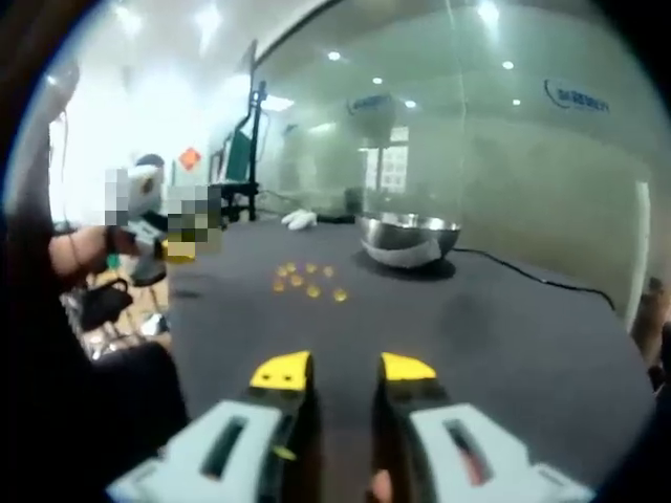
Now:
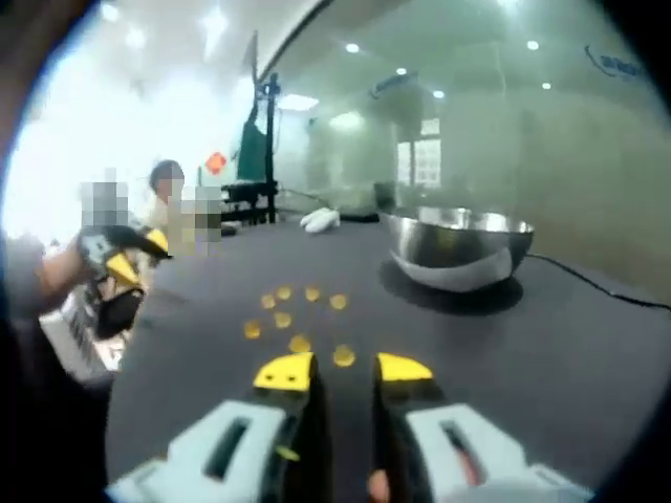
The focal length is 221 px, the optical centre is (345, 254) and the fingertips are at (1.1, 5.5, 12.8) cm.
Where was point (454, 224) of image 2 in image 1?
[407, 225]
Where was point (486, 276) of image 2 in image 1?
[422, 256]
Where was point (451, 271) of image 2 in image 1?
[401, 253]
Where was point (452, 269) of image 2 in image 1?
[401, 252]
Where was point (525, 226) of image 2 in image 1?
[455, 226]
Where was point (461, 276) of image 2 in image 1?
[406, 256]
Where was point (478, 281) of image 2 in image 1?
[417, 260]
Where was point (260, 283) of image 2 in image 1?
[255, 269]
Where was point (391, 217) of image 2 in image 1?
[362, 219]
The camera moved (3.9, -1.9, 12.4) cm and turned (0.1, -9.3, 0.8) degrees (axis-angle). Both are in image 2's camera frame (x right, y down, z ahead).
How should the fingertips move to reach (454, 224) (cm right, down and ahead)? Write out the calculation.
Match in image 1: (407, 225)
Lens distortion: small
Corrected for the turn = (407, 225) rotated by (-0.1, 9.3, -0.8) degrees = (447, 222)
Disparity in x = 447 - 454 = -7 px, too small to triangulate
Estimated depth ≈ 31.1 cm
Right of the camera ≈ 16.9 cm
Down from the camera ≈ -4.6 cm
Offset = (right, down, depth) - fingertips = (16.9, -4.6, 31.1) - (1.1, 5.5, 12.8) = (15.8, -10.1, 18.3) cm
Would closing now pinch that exact spot? no
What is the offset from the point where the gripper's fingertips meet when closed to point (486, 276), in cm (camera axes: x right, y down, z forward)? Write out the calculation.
Match in image 1: (422, 256)
Lens distortion: too large to triangulate
Estimated depth ≈ 18.1 cm
Right of the camera ≈ 13.6 cm
Down from the camera ≈ 2.1 cm
Offset = (right, down, depth) - fingertips = (13.6, 2.1, 18.1) - (1.1, 5.5, 12.8) = (12.5, -3.4, 5.3) cm
Would closing now pinch that exact spot? no
